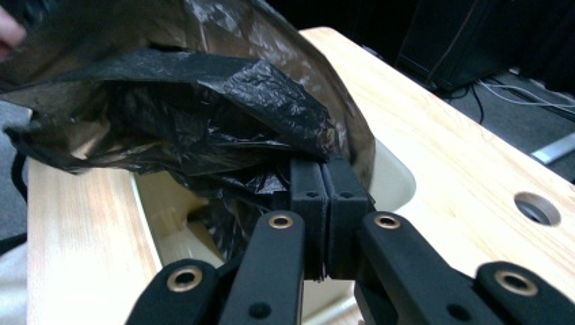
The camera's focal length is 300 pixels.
(1) 7 centimeters: is the bag @ 224,107 farther than that from the camera? (Y/N)
Solution: Y
(2) The bag @ 224,107 to point 33,226, how far? Measure in centimetres. Tell me briefly.
Solution: approx 32.5 centimeters
(3) Give me the direct distance from point 499,183 to point 520,102. Measure in centimetres. Tell me briefly.
Solution: approx 170.4 centimeters
